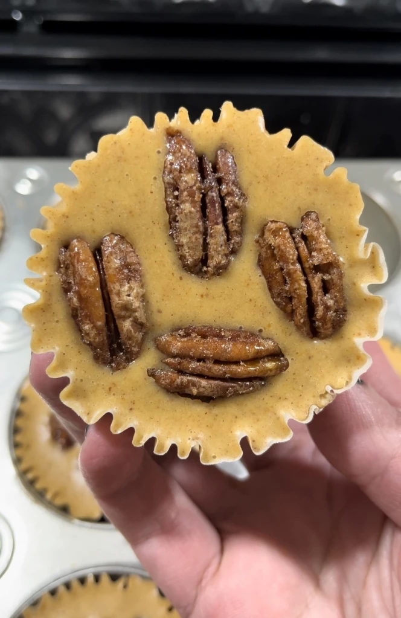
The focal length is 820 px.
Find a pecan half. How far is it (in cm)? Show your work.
Position in the image: (203, 206)
Endpoints: (183, 136), (215, 274)
Apparent span = √((215 − 183)² + (274 − 136)²) = 142 px
True span ≈ 2.9 cm
Distance = focal length × true span / apparent span = 820 × 2.9 / 142 = 16.7 cm
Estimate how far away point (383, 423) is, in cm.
19.3
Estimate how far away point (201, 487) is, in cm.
22.9
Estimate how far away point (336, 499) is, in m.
0.223
